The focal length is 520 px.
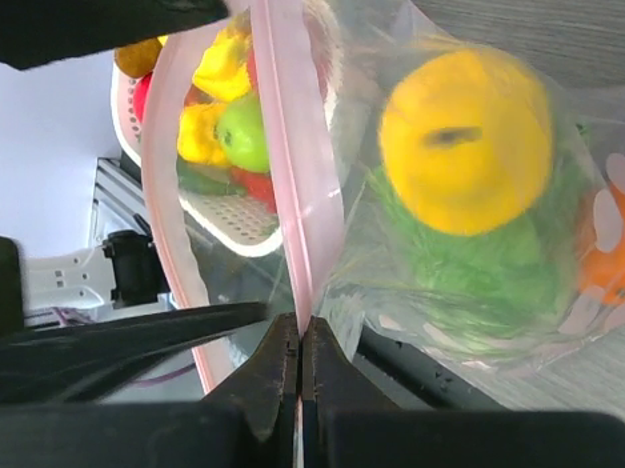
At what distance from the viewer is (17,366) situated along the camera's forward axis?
0.356 feet

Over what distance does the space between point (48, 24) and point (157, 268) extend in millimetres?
500

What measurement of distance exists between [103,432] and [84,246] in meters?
0.987

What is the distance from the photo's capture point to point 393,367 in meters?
0.499

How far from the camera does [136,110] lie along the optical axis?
0.635 m

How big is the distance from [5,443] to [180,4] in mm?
152

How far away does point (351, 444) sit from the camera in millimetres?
35

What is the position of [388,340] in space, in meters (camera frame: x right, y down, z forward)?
(0.074, 0.104, 0.502)

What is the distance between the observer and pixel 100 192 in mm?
886

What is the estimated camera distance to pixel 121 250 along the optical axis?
585mm

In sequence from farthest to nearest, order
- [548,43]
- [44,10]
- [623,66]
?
[548,43], [623,66], [44,10]

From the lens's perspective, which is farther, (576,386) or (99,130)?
(99,130)

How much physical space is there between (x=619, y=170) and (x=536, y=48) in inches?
4.57

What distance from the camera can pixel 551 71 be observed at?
377mm

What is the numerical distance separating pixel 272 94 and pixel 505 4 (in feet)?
1.109

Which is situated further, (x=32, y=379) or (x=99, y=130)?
(x=99, y=130)

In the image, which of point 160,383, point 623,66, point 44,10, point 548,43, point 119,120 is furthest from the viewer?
point 160,383

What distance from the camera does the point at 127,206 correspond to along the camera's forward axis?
2.704ft

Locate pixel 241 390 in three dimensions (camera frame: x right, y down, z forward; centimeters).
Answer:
(-1.2, 2.7, 8.7)

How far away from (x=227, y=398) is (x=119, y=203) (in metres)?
0.817

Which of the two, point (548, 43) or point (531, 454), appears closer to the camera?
point (531, 454)

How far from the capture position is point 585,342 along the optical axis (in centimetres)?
36.1

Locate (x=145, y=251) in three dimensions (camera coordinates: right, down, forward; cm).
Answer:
(-19.8, 2.1, 62.0)
